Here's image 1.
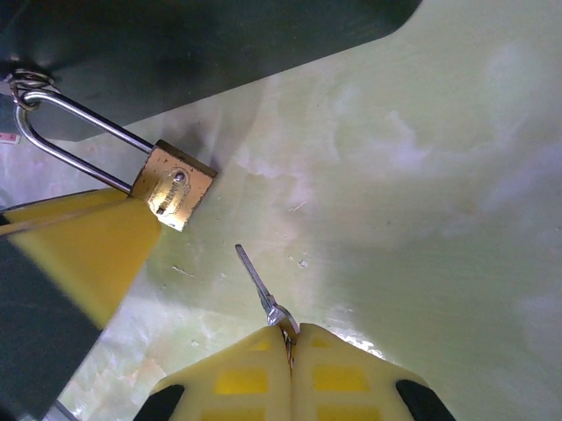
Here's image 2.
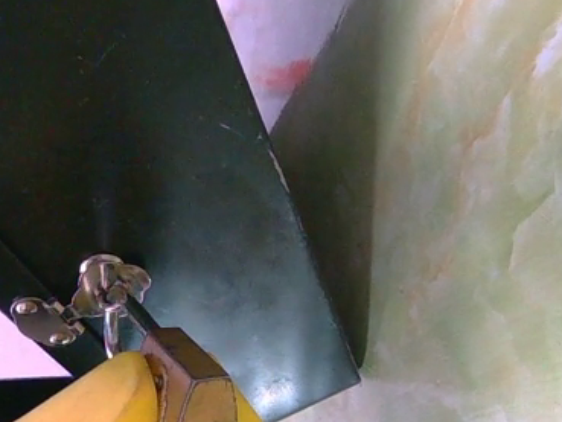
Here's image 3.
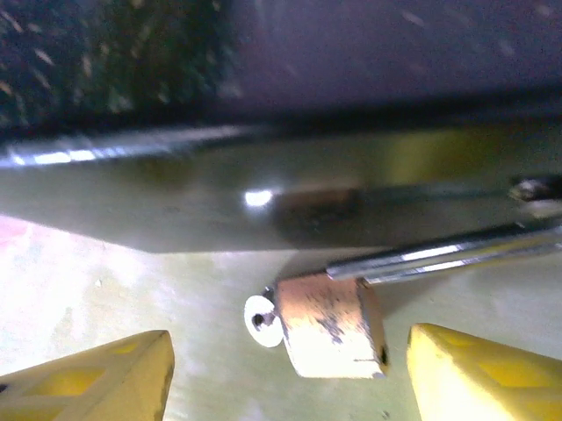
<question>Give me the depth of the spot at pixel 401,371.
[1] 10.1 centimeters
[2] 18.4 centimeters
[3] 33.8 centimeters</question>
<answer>1</answer>
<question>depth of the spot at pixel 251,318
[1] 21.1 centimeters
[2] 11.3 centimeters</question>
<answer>2</answer>
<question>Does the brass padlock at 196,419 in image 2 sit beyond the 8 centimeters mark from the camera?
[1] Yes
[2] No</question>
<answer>1</answer>
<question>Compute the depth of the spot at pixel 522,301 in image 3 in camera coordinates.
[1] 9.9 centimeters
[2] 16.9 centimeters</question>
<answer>1</answer>
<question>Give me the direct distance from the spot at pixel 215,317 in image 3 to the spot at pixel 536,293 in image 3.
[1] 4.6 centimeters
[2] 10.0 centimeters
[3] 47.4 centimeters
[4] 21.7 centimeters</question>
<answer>2</answer>
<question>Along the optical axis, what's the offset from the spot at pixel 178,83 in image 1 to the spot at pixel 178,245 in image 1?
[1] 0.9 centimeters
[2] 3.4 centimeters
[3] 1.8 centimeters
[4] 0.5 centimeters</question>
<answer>2</answer>
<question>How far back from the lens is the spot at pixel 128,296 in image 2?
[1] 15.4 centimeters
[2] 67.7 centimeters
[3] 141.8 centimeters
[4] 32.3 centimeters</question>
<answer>1</answer>
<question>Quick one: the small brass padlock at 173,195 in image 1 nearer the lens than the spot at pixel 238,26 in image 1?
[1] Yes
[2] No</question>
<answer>2</answer>
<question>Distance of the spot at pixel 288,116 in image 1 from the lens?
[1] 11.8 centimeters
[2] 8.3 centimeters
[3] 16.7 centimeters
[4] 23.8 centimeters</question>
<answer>1</answer>
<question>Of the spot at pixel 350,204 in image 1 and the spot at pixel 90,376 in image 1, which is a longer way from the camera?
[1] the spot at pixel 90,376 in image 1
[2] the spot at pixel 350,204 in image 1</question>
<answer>1</answer>
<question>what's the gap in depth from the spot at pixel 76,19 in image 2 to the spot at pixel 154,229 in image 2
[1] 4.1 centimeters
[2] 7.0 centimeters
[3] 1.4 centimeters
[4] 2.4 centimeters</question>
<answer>1</answer>
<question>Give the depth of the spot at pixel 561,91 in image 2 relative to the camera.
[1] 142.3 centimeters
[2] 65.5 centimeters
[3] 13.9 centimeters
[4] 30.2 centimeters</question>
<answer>3</answer>
